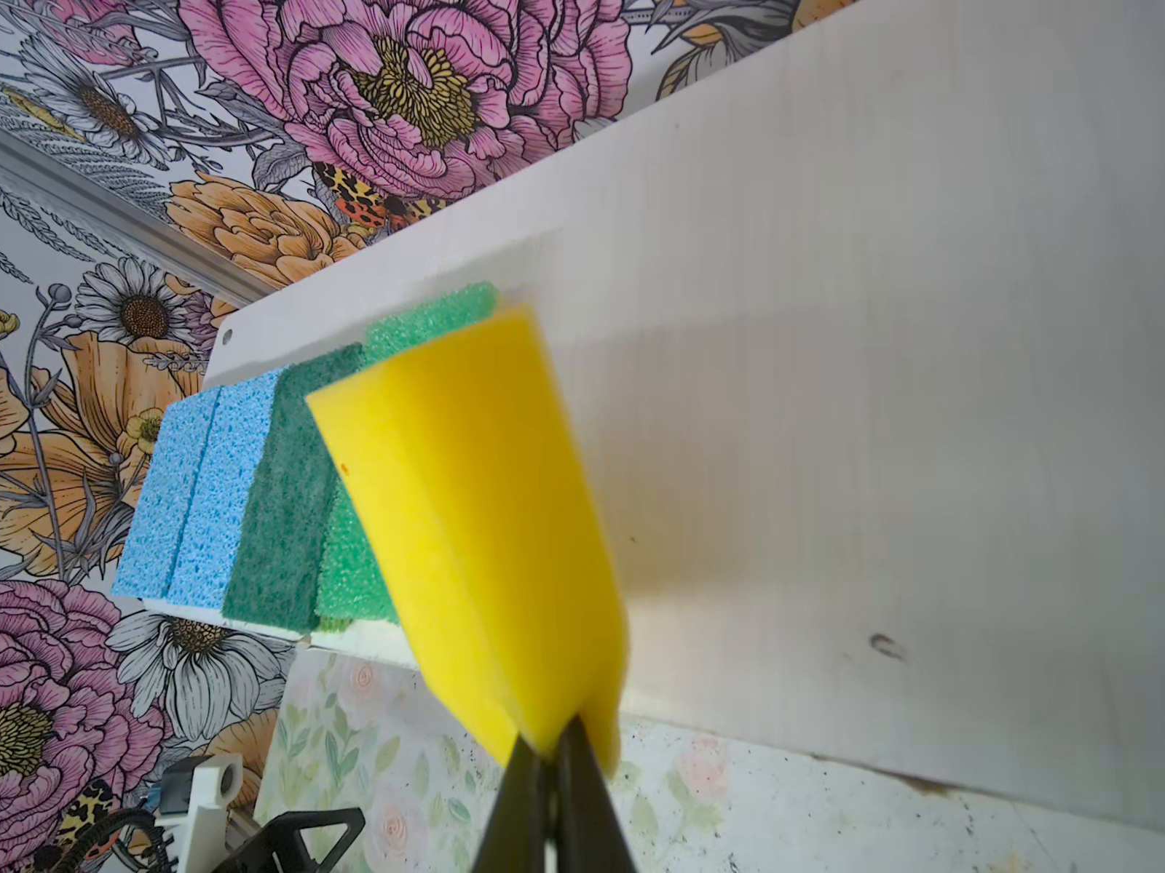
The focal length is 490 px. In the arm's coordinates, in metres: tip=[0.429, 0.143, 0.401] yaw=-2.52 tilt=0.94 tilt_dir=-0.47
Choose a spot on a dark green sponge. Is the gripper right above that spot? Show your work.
Dark green sponge: at (269, 595)
Where the gripper would land: (642, 710)
Offset right in the picture ≈ -0.158 m
Offset up in the picture ≈ 0.032 m
Picture right, in the arm's axes = (cos(yaw), sin(yaw)) = (cos(-2.52), sin(-2.52)) = (-0.813, -0.582)
Picture up, in the arm's axes = (-sin(yaw), cos(yaw)) = (0.582, -0.813)
Move = offset right × picture right + offset up × picture up = -0.158 × (-0.813, -0.582) + 0.032 × (0.582, -0.813) = (0.147, 0.066) m
Target = tip + move = (0.429, 0.143) + (0.147, 0.066) = (0.576, 0.209) m
Length of the move = √(0.147² + 0.066²) = 0.161 m
Lined up (within 0.02 m)? 0.161 ≥ 0.02, so no
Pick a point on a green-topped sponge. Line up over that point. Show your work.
Green-topped sponge: at (352, 595)
Where the gripper would land: (642, 710)
Offset right in the picture ≈ -0.102 m
Offset up in the picture ≈ 0.030 m
Picture right, in the arm's axes = (cos(yaw), sin(yaw)) = (cos(-2.52), sin(-2.52)) = (-0.813, -0.582)
Picture up, in the arm's axes = (-sin(yaw), cos(yaw)) = (0.582, -0.813)
Move = offset right × picture right + offset up × picture up = -0.102 × (-0.813, -0.582) + 0.030 × (0.582, -0.813) = (0.100, 0.035) m
Target = tip + move = (0.429, 0.143) + (0.100, 0.035) = (0.529, 0.178) m
Length of the move = √(0.100² + 0.035²) = 0.106 m
Lined up already (within 0.02 m)? 0.106 ≥ 0.02, so no
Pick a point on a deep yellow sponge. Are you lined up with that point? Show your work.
Deep yellow sponge: at (420, 404)
Where the gripper would land: (642, 710)
Offset right in the picture ≈ 0.002 m
Offset up in the picture ≈ 0.048 m
Picture right, in the arm's axes = (cos(yaw), sin(yaw)) = (cos(-2.52), sin(-2.52)) = (-0.813, -0.582)
Picture up, in the arm's axes = (-sin(yaw), cos(yaw)) = (0.582, -0.813)
Move = offset right × picture right + offset up × picture up = 0.002 × (-0.813, -0.582) + 0.048 × (0.582, -0.813) = (0.026, -0.040) m
Target = tip + move = (0.429, 0.143) + (0.026, -0.040) = (0.455, 0.103) m
Length of the move = √(0.026² + (-0.040)²) = 0.048 m
Lined up (within 0.02 m)? 0.048 ≥ 0.02, so no
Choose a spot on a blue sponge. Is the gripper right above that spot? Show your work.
Blue sponge: at (158, 522)
Where the gripper would land: (642, 710)
Offset right in the picture ≈ -0.300 m
Offset up in the picture ≈ 0.076 m
Picture right, in the arm's axes = (cos(yaw), sin(yaw)) = (cos(-2.52), sin(-2.52)) = (-0.813, -0.582)
Picture up, in the arm's axes = (-sin(yaw), cos(yaw)) = (0.582, -0.813)
Move = offset right × picture right + offset up × picture up = -0.300 × (-0.813, -0.582) + 0.076 × (0.582, -0.813) = (0.288, 0.113) m
Target = tip + move = (0.429, 0.143) + (0.288, 0.113) = (0.717, 0.256) m
Length of the move = √(0.288² + 0.113²) = 0.309 m
Lined up (within 0.02 m)? 0.309 ≥ 0.02, so no
